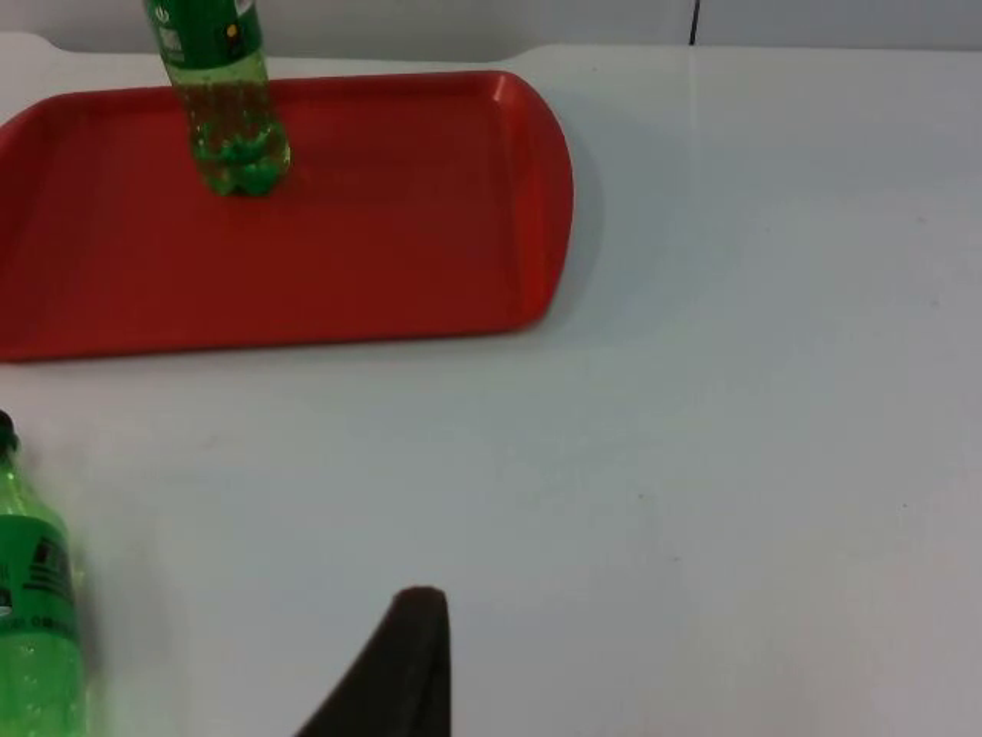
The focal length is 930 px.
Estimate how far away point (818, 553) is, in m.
0.44
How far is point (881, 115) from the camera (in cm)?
65.4
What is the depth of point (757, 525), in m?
0.45
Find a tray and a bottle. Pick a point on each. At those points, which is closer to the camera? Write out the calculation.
Tray: at (418, 218), depth ≈ 59.8 cm
Bottle: at (209, 39), depth ≈ 53.0 cm
Comparison: 53.0 < 59.8
Closer to the camera: bottle
